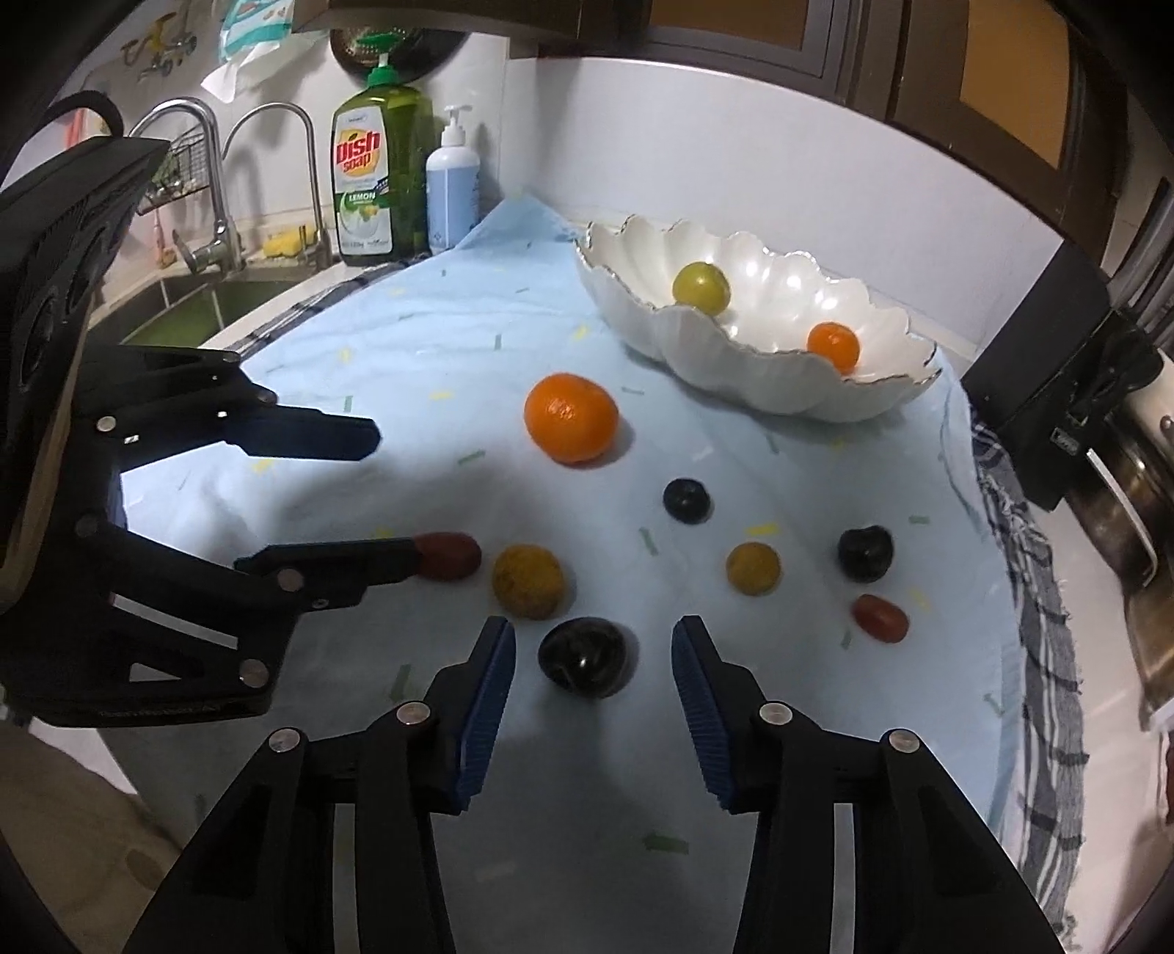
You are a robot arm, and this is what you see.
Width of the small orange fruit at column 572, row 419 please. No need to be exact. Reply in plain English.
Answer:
Around 5 cm across.
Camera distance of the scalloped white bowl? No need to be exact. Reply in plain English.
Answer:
I'd estimate 21 cm.
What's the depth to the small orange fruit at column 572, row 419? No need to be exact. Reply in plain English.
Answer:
Depth: 20 cm.
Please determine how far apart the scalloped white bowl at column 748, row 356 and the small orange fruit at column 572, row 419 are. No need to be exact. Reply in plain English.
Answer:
It's about 9 cm.
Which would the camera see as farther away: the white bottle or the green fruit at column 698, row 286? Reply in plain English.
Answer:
I think the white bottle.
